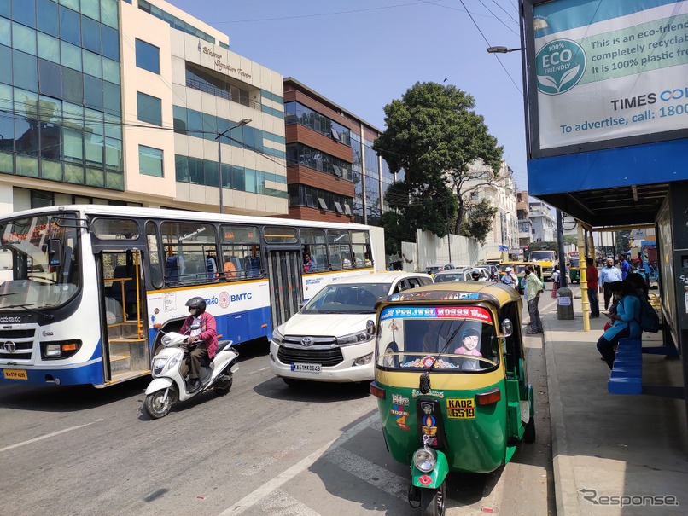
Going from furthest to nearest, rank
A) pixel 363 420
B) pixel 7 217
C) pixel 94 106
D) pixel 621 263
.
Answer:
pixel 94 106 > pixel 621 263 > pixel 7 217 > pixel 363 420

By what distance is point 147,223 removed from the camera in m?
9.05

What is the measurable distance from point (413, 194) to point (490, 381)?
4095 cm

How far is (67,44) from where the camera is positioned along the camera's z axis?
2411cm

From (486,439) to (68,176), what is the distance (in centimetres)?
2467

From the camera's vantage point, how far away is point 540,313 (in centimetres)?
1847

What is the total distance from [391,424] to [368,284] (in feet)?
17.2

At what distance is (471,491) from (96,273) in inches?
242

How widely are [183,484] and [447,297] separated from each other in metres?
3.06

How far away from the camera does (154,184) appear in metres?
28.0

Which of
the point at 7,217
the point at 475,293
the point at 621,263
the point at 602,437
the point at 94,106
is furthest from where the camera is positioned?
the point at 94,106

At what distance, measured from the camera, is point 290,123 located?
141 ft

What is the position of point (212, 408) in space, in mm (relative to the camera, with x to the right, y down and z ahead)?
(-1948, 2219, 7590)

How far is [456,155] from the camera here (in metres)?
40.2

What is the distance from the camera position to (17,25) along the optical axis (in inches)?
867

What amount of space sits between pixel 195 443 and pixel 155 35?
94.2 feet

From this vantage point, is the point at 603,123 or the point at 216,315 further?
the point at 216,315

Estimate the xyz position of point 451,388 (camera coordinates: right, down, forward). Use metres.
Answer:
(0.85, 1.03, 4.07)

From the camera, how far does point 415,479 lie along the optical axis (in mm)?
3844

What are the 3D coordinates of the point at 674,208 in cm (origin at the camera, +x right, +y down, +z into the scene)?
(313, -47, 486)

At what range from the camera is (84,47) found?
24.9 meters

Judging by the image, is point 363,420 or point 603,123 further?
point 363,420

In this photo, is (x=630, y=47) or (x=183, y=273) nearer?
(x=630, y=47)
